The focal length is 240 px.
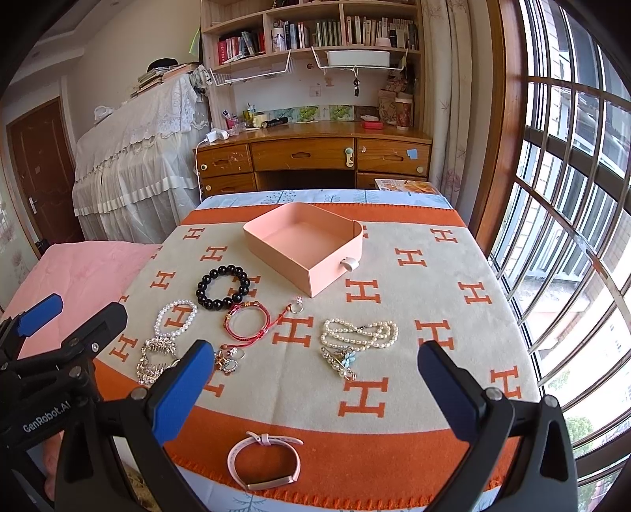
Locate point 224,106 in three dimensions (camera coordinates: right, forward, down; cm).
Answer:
(-58.1, 118.5, -105.1)

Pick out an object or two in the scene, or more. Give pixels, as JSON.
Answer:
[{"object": "barred window", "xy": [560, 204]}]

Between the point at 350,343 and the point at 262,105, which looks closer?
the point at 350,343

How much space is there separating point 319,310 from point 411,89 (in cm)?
140.5

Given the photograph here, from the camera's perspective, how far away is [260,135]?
105.0 cm

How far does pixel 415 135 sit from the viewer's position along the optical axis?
0.900 meters

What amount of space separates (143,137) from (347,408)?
1641mm

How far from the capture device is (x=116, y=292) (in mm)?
548

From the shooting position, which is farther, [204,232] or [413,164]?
[413,164]

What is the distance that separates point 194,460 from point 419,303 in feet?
1.091

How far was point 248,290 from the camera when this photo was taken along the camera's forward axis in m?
0.337

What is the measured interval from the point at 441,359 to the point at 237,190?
1291 mm

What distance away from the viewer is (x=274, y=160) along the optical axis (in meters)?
1.055

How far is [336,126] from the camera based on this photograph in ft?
3.594

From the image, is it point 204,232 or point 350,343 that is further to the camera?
point 204,232

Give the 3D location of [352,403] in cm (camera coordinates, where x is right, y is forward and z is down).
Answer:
(3.6, 21.5, 13.3)

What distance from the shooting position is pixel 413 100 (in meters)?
1.021

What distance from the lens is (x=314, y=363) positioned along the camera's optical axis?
0.253 meters
